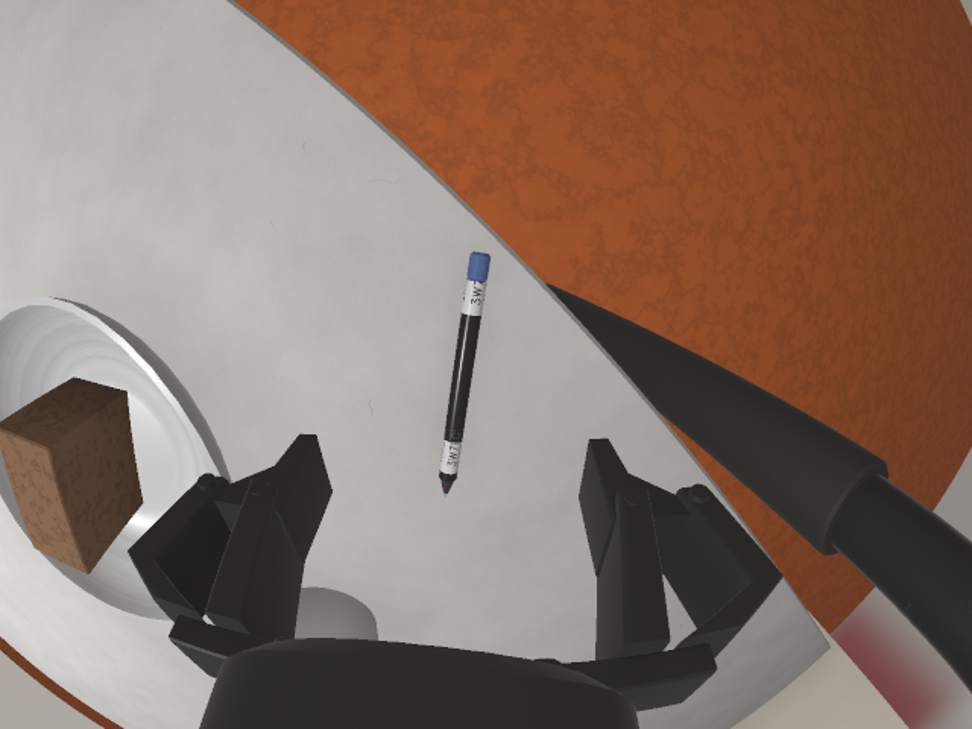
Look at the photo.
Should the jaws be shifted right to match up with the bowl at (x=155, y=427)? no
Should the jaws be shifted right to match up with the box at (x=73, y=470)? no
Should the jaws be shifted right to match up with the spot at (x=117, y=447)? no
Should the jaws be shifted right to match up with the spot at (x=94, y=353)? no
